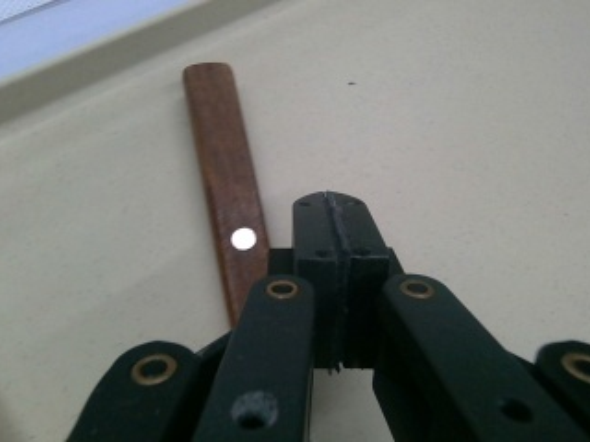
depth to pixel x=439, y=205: 13.4 centimeters
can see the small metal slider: N
